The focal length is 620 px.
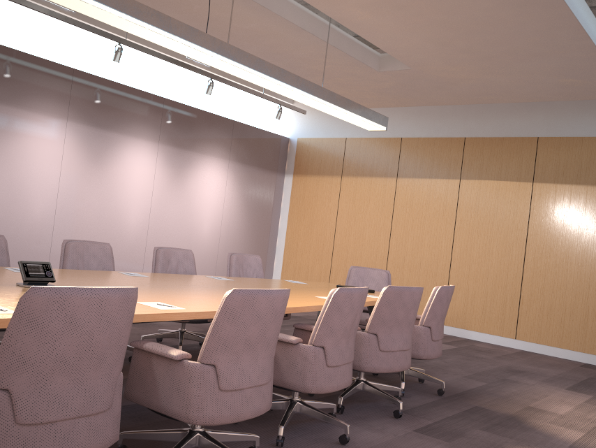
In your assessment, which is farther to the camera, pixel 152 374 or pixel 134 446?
pixel 134 446

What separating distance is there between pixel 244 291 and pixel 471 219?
23.9 ft

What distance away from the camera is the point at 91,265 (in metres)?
5.35

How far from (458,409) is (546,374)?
260 centimetres

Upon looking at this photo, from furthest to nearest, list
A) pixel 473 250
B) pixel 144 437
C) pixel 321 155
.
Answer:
pixel 321 155 → pixel 473 250 → pixel 144 437

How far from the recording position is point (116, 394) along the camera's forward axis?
239 cm

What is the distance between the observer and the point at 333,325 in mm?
3626

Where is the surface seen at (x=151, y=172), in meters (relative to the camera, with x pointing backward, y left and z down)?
(-9.16, 2.18, -0.77)

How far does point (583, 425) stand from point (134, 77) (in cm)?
734

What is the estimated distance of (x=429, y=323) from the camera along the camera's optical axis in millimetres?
5220

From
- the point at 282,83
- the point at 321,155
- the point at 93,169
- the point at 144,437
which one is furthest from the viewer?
the point at 321,155

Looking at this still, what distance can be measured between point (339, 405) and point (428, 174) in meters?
6.21

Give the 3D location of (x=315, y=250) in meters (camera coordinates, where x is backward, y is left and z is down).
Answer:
(-11.13, -0.32, 0.48)

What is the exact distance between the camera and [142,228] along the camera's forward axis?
9.10 metres

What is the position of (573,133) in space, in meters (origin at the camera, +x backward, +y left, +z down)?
(-8.73, -3.82, -1.26)

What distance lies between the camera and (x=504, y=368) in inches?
282

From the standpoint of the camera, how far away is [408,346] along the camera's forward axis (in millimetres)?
4619

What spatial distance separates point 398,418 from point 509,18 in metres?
3.16

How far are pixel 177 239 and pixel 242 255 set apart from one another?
3178mm

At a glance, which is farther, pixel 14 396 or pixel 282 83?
pixel 282 83

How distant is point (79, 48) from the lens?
27.5ft

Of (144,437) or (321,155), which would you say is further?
(321,155)

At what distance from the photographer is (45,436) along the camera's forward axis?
6.88 ft
